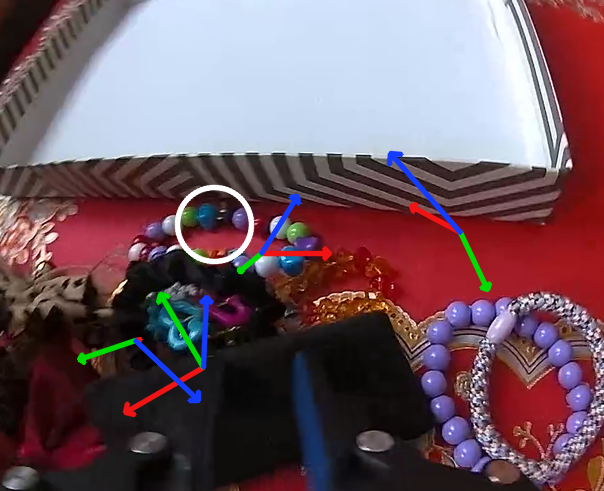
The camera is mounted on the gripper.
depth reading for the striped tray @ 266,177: 0.162 m
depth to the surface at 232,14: 0.273 m
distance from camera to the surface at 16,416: 0.161 m
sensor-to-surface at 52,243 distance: 0.213 m
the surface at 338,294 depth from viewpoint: 0.161 m
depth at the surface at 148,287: 0.152 m
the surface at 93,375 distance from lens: 0.146 m
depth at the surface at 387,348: 0.125 m
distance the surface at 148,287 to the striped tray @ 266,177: 0.063 m
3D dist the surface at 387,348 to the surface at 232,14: 0.260 m
